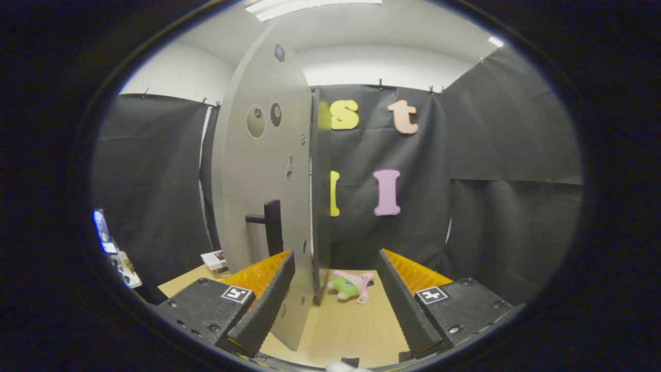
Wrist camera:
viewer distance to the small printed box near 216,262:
65.6 cm
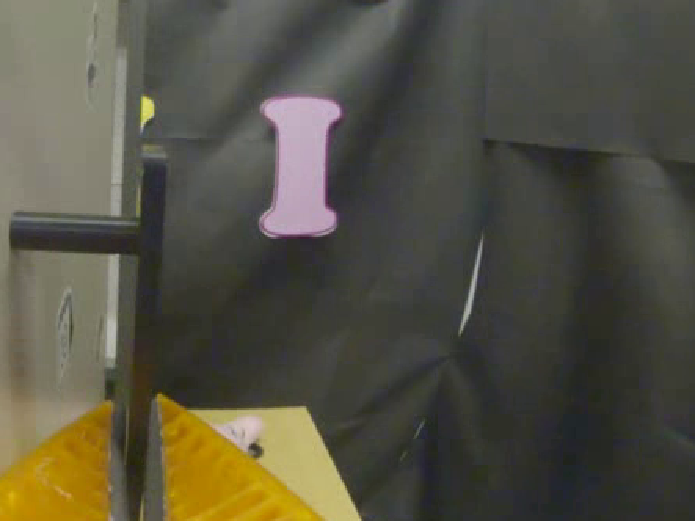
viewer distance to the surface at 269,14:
91.1 cm
